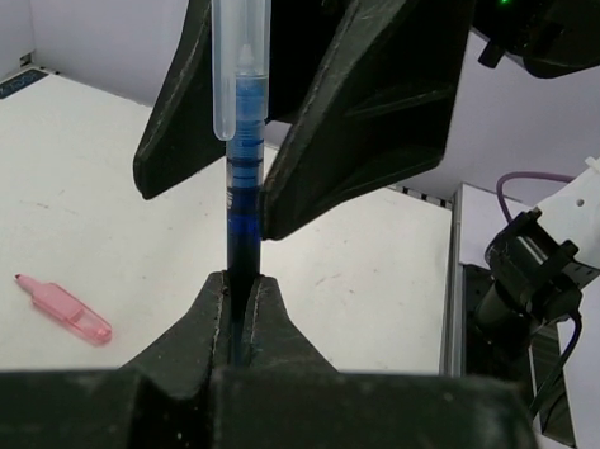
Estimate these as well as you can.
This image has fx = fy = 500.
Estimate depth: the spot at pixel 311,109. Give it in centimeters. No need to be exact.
13 centimeters.
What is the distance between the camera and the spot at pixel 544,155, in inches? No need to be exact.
29 inches.
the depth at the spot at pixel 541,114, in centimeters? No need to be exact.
70 centimeters.
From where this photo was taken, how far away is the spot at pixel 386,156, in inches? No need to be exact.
6 inches.
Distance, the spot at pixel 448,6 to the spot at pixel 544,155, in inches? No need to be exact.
26 inches.
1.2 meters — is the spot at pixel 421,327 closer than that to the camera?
Yes.
